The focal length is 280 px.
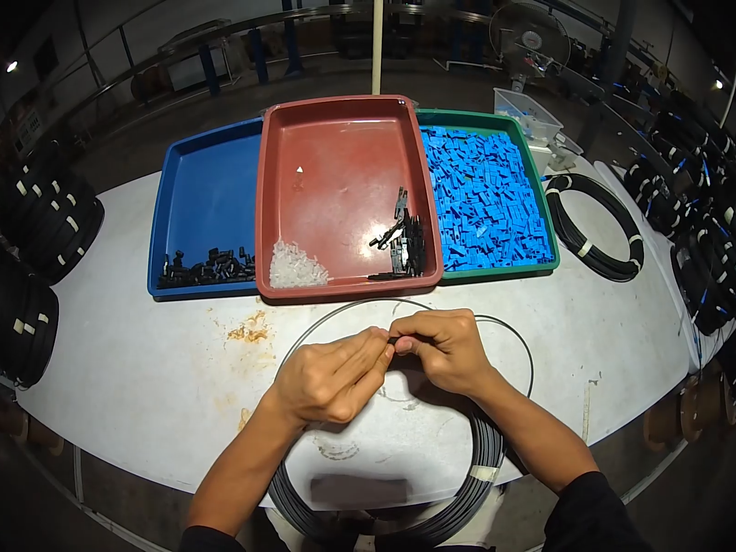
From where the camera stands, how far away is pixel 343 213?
446mm

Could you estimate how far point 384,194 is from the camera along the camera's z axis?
1.487 ft

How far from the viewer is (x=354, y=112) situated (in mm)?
480

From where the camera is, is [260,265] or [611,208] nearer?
[260,265]

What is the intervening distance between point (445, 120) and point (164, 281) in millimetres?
597

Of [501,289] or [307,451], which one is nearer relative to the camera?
[307,451]

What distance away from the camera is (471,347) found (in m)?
0.25

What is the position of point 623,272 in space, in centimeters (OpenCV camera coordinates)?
(53.1, -0.9, 40.7)

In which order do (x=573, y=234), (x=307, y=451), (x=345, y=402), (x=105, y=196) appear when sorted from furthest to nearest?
(x=105, y=196) → (x=573, y=234) → (x=307, y=451) → (x=345, y=402)

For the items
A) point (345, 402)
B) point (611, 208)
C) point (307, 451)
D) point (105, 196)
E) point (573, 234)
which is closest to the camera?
point (345, 402)

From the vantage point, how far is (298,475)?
10.85 inches

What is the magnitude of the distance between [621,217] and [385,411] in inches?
28.83

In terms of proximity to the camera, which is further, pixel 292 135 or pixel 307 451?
pixel 292 135

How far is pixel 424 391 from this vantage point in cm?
34.0

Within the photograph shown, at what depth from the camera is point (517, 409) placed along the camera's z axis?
24.4 centimetres

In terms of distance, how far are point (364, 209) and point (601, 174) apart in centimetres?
80.5

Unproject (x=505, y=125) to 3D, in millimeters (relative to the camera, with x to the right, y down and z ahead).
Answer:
(282, -307, 470)

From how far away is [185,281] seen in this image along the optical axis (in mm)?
411

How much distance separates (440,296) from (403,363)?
0.12m

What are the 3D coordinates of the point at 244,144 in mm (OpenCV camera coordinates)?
(-236, -255, 465)

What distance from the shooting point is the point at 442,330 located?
25.3cm

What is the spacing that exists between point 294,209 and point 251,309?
0.17m

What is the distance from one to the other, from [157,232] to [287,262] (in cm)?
26.9
